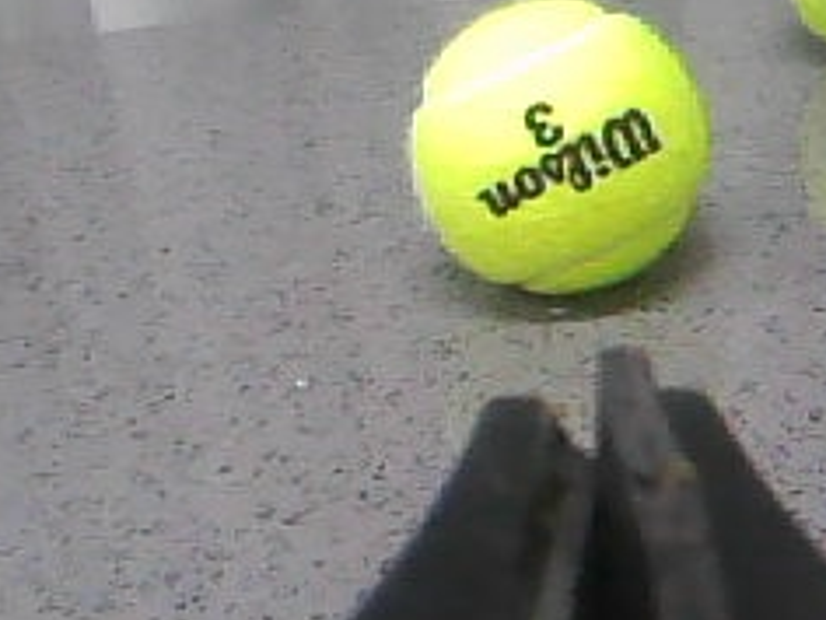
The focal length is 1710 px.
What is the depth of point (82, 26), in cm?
69.2
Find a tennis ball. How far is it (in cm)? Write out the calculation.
Position in the image: (558, 120)
Edges: (411, 145), (708, 145)
Size in pixels = 708 − 411 = 297 px
Actual size ≈ 6.7 cm
Depth = focal length × actual size / size in pixels = 1710 × 6.7 / 297 = 38.6 cm
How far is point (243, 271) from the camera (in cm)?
43.2
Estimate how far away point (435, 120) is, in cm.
38.1
